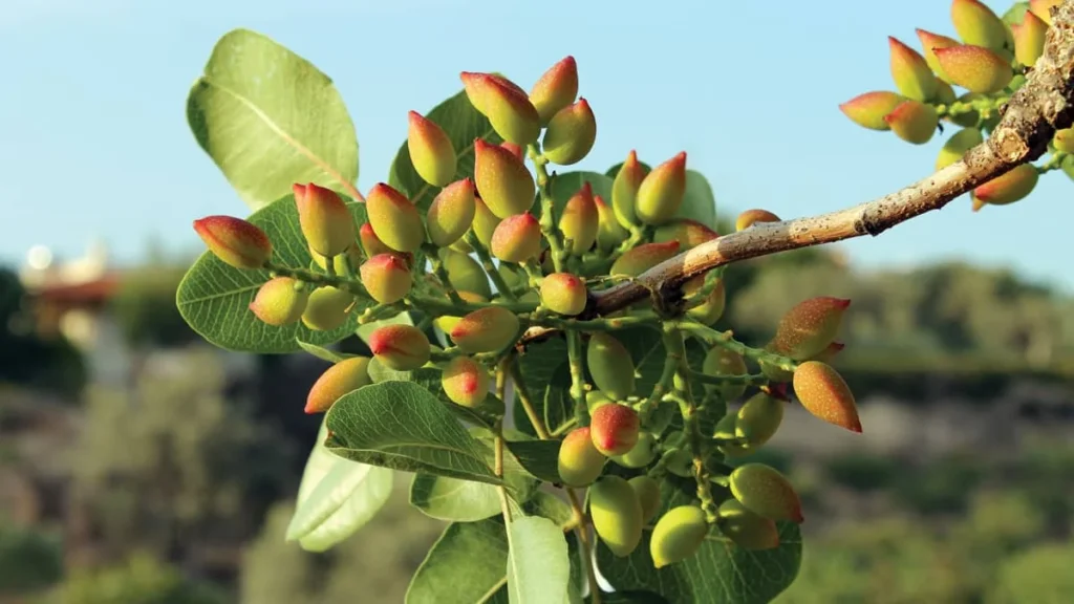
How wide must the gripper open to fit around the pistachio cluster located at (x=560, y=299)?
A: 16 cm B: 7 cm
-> A
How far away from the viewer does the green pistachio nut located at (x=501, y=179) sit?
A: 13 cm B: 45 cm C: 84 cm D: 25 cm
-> B
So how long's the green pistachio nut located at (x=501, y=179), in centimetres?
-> 2 cm.
